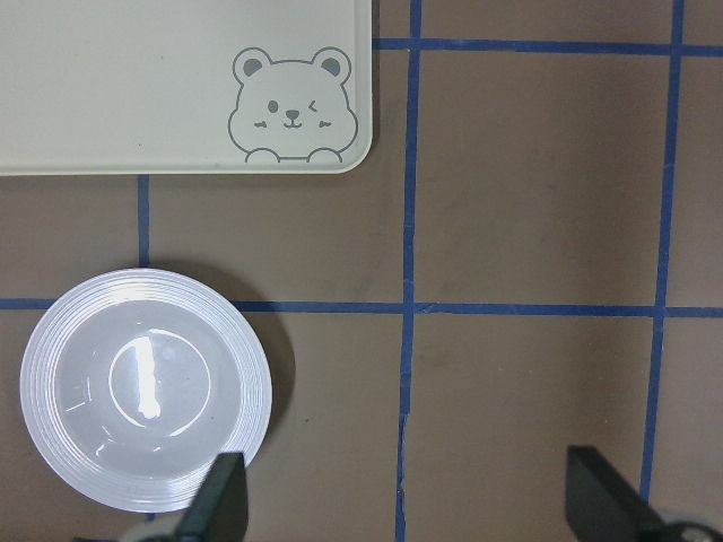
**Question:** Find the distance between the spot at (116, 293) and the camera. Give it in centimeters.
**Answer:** 46.5 cm

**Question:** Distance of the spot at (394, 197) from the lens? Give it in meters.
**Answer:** 0.483 m

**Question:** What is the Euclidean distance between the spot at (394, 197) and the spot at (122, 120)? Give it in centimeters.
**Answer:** 25.5 cm

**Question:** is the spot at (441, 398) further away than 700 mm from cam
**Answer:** No

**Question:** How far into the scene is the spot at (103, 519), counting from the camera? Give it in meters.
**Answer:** 0.516 m

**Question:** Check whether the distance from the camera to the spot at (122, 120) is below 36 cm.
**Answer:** No

